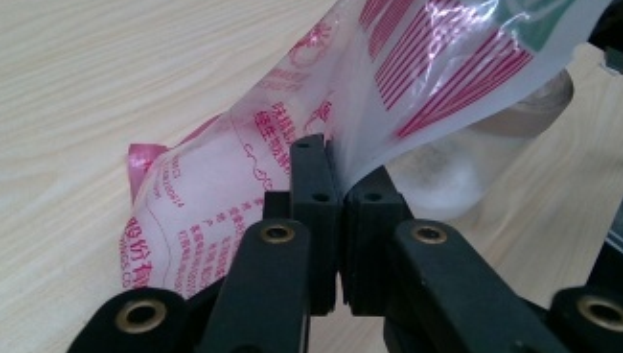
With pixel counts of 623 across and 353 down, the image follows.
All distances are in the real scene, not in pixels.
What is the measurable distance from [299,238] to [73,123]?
0.684ft

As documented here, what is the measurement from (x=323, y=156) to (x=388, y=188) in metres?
0.021

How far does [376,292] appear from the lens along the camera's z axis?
0.085 m

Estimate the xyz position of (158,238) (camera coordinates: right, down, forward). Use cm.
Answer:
(-5.6, 2.3, 14.9)

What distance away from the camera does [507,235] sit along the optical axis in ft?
0.843

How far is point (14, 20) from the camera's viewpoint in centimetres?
27.1

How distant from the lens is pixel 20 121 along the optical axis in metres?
0.222

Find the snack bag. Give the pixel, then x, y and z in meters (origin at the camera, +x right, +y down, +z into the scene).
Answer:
(278, 171), at (-0.010, -0.002, 0.131)

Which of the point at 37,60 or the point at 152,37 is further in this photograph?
the point at 152,37

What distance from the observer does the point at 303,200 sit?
0.272ft

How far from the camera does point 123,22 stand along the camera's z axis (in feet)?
0.973

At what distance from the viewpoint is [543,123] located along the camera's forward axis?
7.36 inches

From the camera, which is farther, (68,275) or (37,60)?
(37,60)

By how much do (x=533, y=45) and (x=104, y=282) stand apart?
0.599ft

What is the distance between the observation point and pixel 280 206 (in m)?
0.093

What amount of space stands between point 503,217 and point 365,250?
0.214m

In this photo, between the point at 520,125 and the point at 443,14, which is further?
the point at 520,125

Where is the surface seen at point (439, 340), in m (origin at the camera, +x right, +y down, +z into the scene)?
(0.018, 0.023, 0.059)
